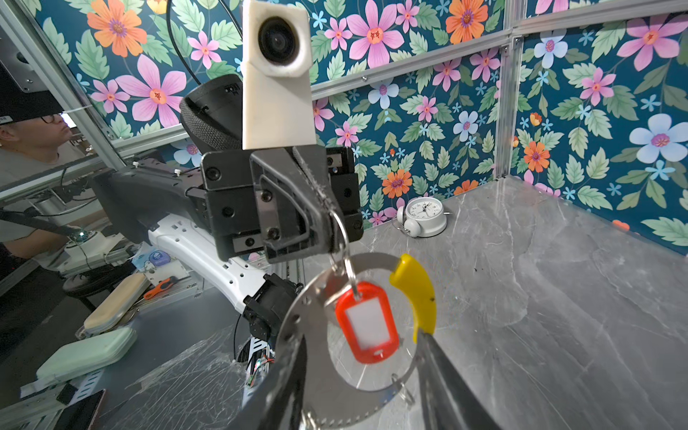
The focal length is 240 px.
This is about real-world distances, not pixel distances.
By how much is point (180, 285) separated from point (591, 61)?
1.167 m

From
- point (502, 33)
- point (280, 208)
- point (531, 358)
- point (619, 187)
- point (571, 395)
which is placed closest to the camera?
point (280, 208)

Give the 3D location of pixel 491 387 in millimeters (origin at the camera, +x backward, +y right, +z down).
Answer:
(-362, 195, 253)

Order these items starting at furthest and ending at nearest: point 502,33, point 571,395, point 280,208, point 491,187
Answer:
point 491,187
point 502,33
point 571,395
point 280,208

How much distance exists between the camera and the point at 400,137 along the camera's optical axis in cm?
72.7

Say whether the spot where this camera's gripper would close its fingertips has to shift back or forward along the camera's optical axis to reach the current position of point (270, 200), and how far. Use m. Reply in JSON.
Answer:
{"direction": "forward", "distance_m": 0.047}

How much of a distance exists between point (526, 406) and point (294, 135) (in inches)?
17.52

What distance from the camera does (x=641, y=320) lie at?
38.5cm

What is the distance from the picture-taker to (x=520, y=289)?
0.476m

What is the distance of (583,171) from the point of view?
2.000 feet

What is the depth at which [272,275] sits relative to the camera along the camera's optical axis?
43.7 cm

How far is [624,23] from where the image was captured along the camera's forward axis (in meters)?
0.457

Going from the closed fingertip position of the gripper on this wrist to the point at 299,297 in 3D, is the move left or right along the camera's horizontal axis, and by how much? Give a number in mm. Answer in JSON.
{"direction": "left", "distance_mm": 22}

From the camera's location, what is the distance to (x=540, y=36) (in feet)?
2.003

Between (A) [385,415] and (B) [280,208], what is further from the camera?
(A) [385,415]

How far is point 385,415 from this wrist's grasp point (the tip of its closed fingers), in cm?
36.5

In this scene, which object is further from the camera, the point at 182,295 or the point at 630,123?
the point at 182,295

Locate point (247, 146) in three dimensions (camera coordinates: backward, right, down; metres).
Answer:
(-0.155, -0.073, -0.037)

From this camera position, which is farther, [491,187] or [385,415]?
[491,187]

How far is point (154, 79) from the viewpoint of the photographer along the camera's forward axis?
1.688 feet

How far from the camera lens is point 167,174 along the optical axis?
31.5 cm

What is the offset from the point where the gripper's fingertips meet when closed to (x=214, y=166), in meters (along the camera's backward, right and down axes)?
(-0.043, -0.082, -0.072)

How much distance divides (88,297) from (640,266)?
1926 millimetres

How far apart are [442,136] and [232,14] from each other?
0.605 meters

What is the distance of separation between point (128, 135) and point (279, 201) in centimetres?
64.1

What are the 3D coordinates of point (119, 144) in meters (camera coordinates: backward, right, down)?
(-0.519, -0.520, -0.126)

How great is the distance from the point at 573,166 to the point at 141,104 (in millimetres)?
1044
